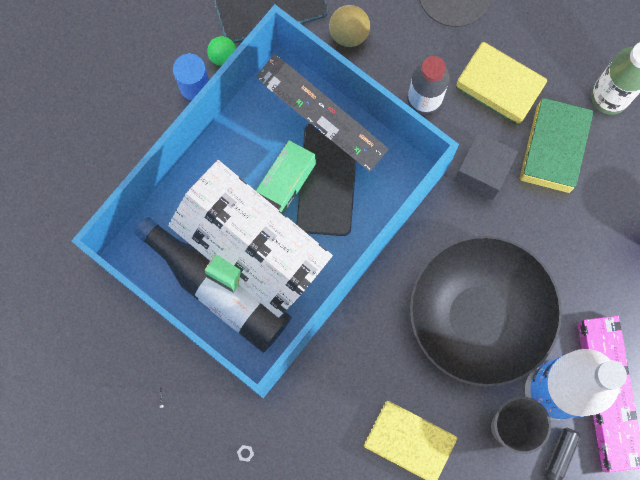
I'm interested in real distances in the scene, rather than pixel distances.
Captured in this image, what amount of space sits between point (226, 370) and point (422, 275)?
0.287 m

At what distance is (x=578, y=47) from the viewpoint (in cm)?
156.7

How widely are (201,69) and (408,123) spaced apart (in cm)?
28.3

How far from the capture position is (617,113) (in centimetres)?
154.8

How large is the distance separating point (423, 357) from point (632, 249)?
31.9 cm

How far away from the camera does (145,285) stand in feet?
4.922

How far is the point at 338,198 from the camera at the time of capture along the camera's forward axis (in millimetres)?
1514

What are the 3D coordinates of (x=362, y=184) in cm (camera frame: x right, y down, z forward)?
(5.8, -7.6, 152.7)

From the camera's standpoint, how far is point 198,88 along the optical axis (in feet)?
4.948

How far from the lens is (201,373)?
58.31 inches

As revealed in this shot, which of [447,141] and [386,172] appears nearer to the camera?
[447,141]

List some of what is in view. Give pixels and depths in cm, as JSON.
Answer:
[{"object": "ball", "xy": [349, 26], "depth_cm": 151.5}, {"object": "block", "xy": [486, 166], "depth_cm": 147.4}]

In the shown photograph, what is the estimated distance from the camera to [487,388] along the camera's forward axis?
1.478m

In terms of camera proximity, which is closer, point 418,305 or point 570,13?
point 418,305

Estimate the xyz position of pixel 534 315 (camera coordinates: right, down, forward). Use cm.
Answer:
(28.2, 9.9, 147.5)

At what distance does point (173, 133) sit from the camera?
1426 millimetres

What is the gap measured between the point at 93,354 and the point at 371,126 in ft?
1.591
